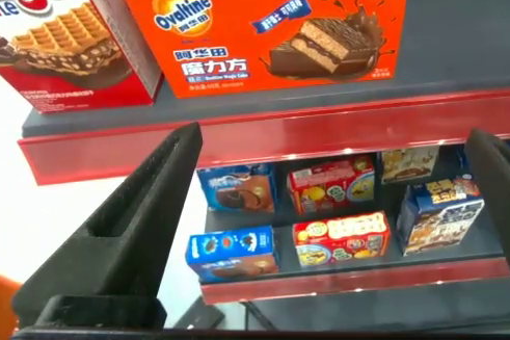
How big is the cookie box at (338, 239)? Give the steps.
True size: about 15.2 cm
Edge pixels: (295, 246), (390, 232)
Size in the image = sqrt((390 - 295)^2 + (246 - 232)^2) = 96 px
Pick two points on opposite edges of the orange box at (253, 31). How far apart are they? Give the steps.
True size: about 17.1 cm
Edge pixels: (142, 31), (400, 31)
Size in the image = 400 - 142 = 258 px
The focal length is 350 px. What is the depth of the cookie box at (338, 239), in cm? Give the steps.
Distance from the camera = focal length * true size / size in the image = 350 * 15.2 / 96 = 55.4 cm
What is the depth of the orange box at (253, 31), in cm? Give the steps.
Distance from the camera = focal length * true size / size in the image = 350 * 17.1 / 258 = 23.2 cm
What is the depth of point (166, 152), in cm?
10.6
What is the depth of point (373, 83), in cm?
26.4
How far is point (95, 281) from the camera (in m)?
0.07
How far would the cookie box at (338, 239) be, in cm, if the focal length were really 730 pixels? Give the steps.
Distance from the camera = focal length * true size / size in the image = 730 * 15.2 / 96 = 115.6 cm
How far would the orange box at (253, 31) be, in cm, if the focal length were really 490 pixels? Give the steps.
Distance from the camera = focal length * true size / size in the image = 490 * 17.1 / 258 = 32.5 cm
